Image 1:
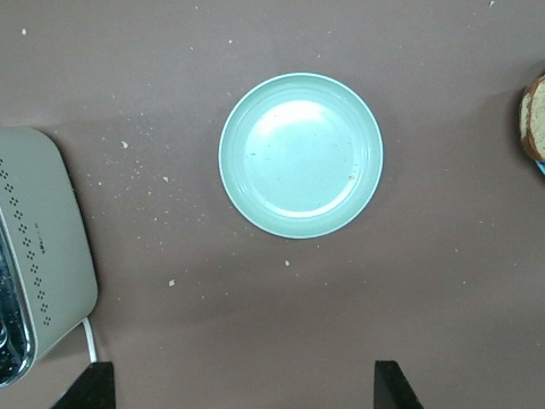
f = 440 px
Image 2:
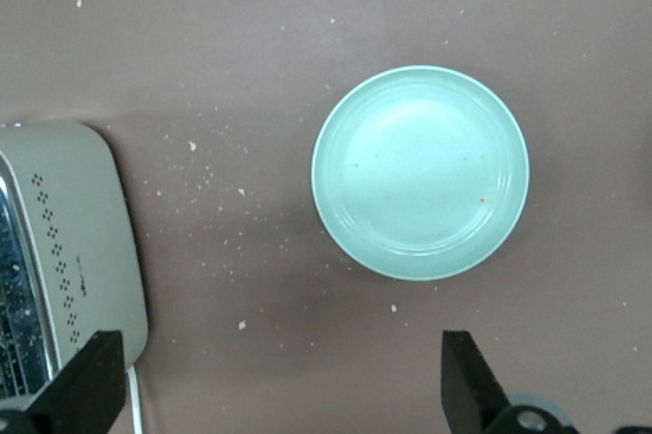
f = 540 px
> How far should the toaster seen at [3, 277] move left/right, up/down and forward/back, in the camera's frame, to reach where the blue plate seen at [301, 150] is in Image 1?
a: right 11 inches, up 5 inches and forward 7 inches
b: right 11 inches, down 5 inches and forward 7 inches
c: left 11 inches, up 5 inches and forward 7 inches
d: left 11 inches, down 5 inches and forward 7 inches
a: right 11 inches, up 5 inches and forward 7 inches
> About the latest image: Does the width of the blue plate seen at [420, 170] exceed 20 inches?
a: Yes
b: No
b: No
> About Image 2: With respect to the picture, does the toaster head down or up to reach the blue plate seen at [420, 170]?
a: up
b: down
a: up
